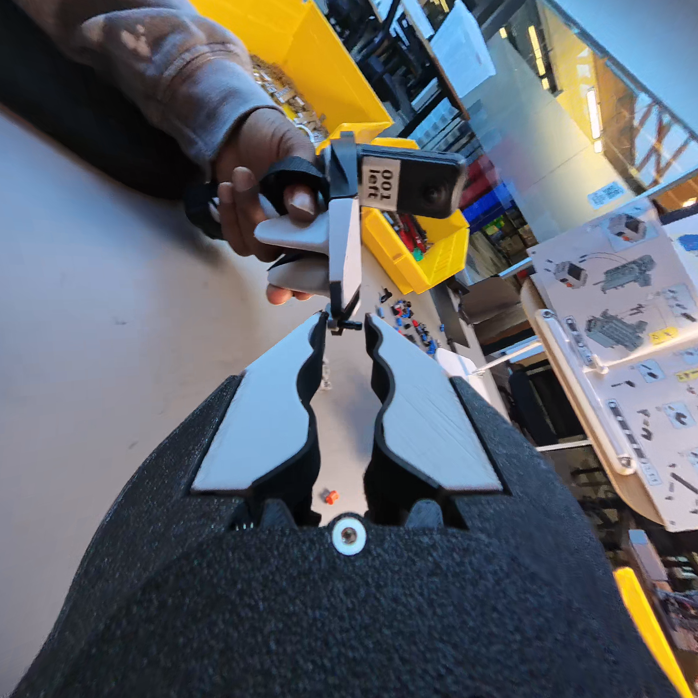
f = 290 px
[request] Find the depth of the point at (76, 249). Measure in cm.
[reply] 17.5 cm
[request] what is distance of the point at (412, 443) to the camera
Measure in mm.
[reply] 74 mm
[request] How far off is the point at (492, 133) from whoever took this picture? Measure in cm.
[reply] 437.8 cm
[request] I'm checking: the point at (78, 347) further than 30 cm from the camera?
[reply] nope
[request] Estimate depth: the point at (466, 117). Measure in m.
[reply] 2.952 m
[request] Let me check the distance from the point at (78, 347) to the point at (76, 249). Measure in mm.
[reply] 64 mm
